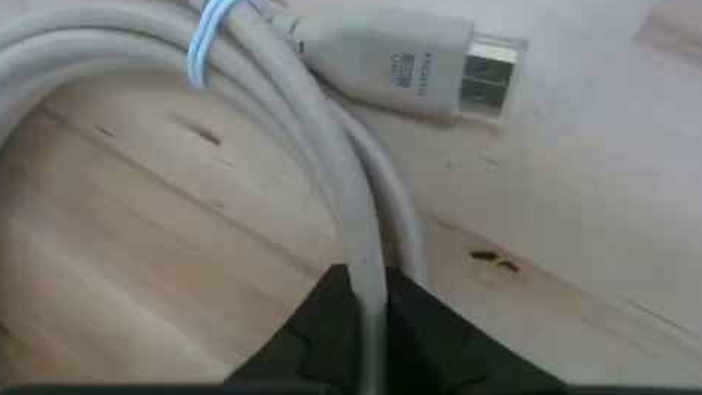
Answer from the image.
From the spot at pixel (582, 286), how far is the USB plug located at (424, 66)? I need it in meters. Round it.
0.06 meters

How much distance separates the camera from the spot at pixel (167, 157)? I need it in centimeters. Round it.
12 centimeters

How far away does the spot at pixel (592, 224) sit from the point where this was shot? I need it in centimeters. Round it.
10 centimeters

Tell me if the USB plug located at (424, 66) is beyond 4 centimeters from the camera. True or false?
True

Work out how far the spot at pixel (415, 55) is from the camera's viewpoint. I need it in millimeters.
97 millimeters

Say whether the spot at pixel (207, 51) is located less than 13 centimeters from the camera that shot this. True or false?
True

